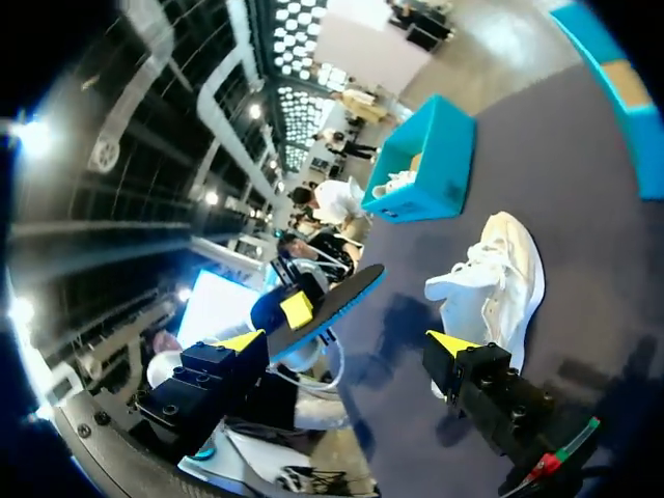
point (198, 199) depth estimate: 5.60 metres
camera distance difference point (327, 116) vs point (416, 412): 5.68 metres
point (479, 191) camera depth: 0.40 metres
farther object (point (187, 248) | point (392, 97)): point (187, 248)
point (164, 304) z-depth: 5.15 metres
